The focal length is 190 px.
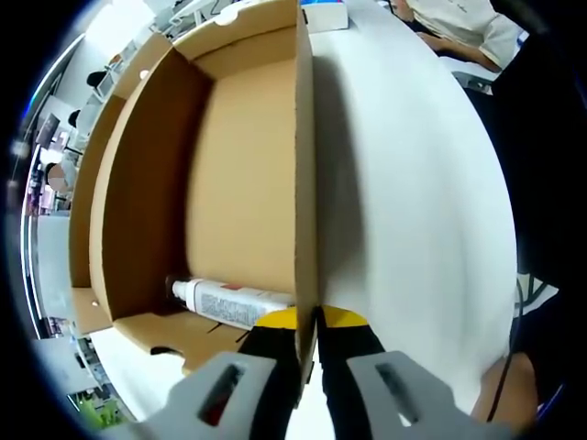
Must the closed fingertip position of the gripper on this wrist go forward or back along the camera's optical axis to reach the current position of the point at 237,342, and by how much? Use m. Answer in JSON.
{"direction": "back", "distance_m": 0.022}

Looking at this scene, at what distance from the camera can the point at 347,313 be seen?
9.0 centimetres

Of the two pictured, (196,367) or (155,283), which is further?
(155,283)

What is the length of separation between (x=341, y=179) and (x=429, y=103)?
136mm

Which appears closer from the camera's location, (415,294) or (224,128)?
(415,294)

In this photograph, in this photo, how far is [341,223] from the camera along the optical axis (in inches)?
5.84

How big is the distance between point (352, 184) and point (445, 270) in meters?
0.108

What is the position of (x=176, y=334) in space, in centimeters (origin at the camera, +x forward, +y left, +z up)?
(9.3, 8.9, -7.6)

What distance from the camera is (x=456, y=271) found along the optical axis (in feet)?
0.414

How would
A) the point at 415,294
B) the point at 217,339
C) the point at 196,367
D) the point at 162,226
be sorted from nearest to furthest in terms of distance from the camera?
1. the point at 196,367
2. the point at 217,339
3. the point at 415,294
4. the point at 162,226

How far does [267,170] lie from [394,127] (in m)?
0.122

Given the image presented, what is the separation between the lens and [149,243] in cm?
13.4

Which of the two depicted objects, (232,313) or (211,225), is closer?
(232,313)

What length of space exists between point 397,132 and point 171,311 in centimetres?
26.0

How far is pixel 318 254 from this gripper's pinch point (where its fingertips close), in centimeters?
3.7

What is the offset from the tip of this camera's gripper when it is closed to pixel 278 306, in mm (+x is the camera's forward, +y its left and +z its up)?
(-6, 17, -5)

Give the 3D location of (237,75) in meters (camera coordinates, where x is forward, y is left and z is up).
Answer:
(0.184, 0.091, 0.190)

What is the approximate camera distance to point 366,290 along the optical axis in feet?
0.457

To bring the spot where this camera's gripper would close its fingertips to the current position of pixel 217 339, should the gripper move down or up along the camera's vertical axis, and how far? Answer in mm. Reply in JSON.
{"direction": "down", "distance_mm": 27}

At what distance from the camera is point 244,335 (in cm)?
11.4

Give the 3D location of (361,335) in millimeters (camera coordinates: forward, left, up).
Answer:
(72, -23, -49)

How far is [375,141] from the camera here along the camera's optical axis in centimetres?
15.0

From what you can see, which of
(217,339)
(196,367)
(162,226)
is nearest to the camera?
(196,367)

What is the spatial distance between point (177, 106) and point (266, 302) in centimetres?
22.5

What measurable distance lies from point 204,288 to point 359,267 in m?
0.121

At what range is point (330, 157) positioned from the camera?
0.156 meters

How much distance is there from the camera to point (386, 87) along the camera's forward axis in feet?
0.505
